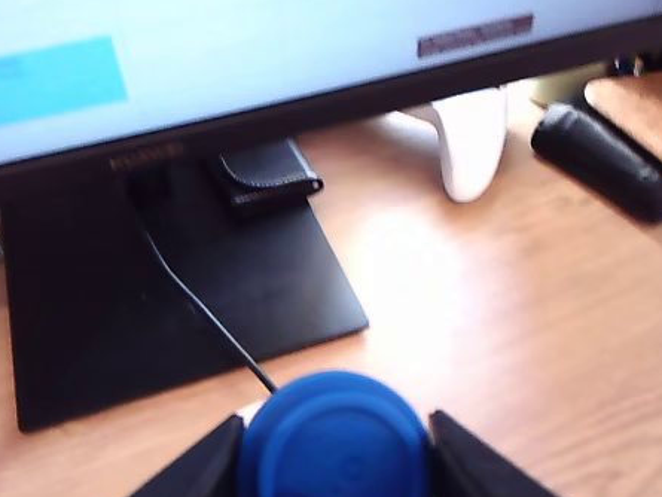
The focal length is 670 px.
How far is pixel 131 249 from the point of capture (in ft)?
1.338

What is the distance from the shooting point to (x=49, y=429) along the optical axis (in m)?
0.329

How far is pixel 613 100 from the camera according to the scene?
1.429 feet

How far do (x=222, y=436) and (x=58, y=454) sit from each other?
0.792 feet

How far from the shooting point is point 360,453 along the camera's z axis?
11.0 centimetres

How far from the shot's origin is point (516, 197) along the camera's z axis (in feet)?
1.466

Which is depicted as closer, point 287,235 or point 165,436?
point 165,436

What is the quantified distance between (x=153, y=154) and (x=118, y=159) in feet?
0.051

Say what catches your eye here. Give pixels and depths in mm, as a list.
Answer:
- blue coffee capsule (335, 473): 109 mm

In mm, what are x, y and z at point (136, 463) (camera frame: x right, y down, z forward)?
(-93, 103, 316)

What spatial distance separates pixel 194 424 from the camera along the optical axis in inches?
12.97

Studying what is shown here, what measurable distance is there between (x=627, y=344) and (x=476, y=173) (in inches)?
5.23

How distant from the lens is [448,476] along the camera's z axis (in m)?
0.109

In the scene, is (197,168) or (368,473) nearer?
(368,473)

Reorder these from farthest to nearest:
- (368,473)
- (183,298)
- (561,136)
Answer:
(561,136), (183,298), (368,473)

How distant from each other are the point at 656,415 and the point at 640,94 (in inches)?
8.35

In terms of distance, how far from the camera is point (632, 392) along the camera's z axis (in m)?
0.341

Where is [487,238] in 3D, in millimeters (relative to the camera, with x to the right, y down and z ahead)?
(96, -6, 419)
